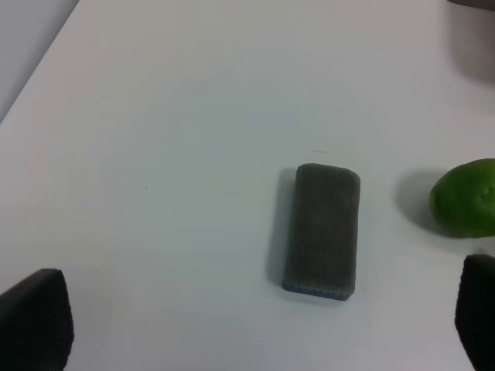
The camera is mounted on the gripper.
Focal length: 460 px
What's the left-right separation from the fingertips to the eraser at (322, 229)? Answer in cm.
Right: 5.0 centimeters
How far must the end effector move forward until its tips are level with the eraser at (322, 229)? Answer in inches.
About 7.5 inches
